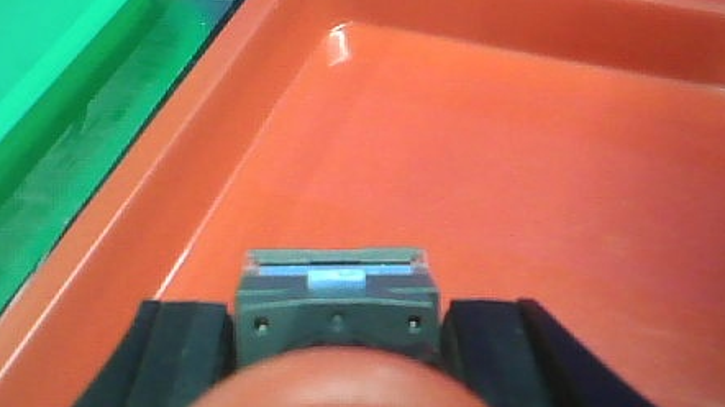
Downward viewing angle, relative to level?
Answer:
Roughly 52 deg
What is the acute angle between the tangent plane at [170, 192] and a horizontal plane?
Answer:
Roughly 72 deg
